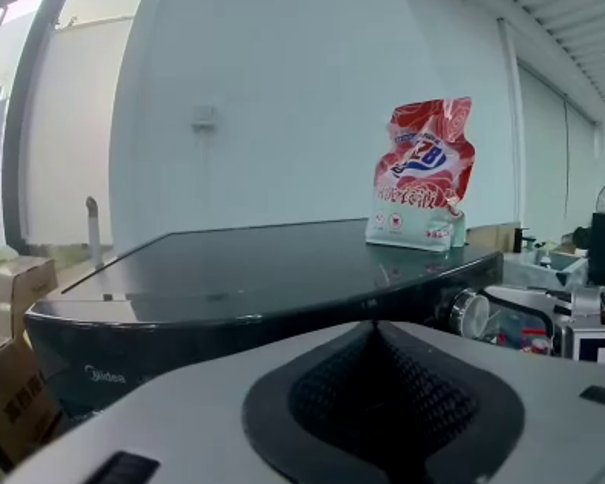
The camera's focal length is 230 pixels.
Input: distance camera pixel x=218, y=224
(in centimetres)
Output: 94.7
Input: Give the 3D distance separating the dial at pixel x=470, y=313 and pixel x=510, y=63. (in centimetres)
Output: 226.5
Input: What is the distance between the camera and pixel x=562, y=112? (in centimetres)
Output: 154.9
